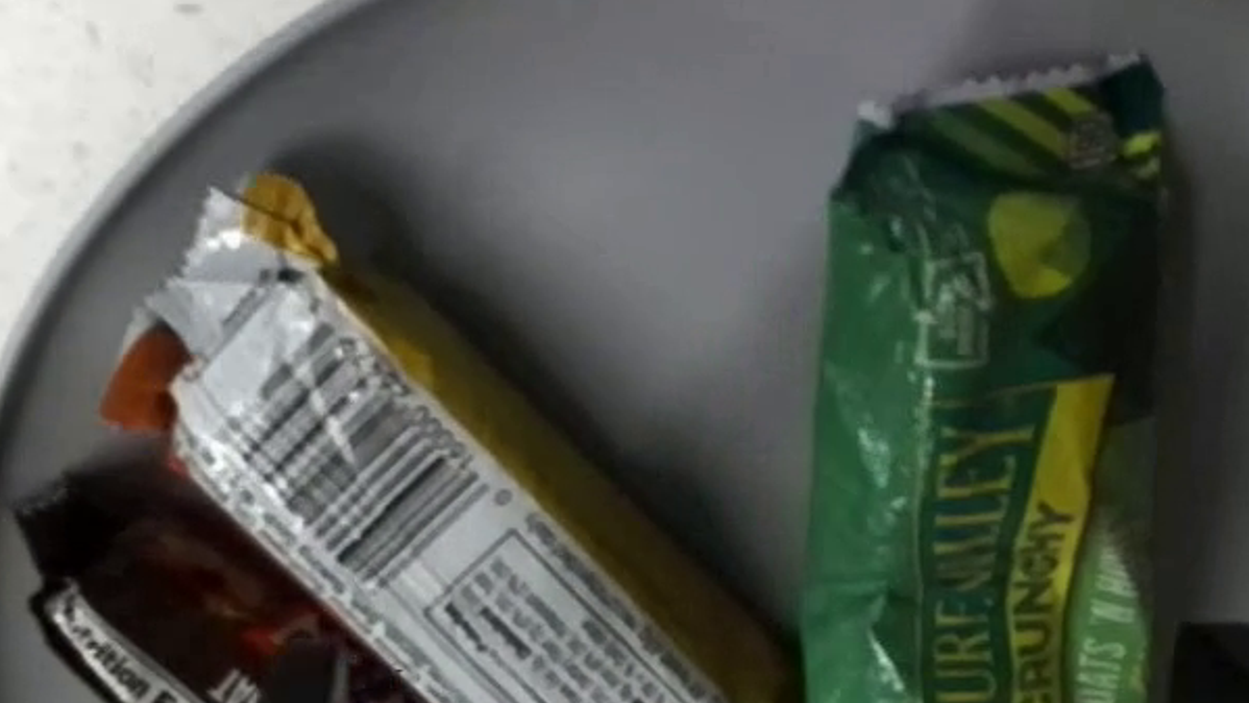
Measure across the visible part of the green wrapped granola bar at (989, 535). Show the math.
Actual span ≈ 4.1 cm
Endpoints: (808, 530), (1147, 540)
Span in the image = √((1147 − 808)² + (540 − 530)²) = 339 px
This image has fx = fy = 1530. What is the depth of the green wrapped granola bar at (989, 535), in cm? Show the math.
Distance from the camera = focal length × actual span / span in the image = 1530 × 4.1 / 339 = 18.5 cm
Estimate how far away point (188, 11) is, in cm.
21.3
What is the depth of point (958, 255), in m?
0.17
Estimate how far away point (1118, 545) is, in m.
0.19
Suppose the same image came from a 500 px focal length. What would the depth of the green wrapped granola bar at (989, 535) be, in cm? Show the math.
Distance from the camera = focal length × actual span / span in the image = 500 × 4.1 / 339 = 6.0 cm
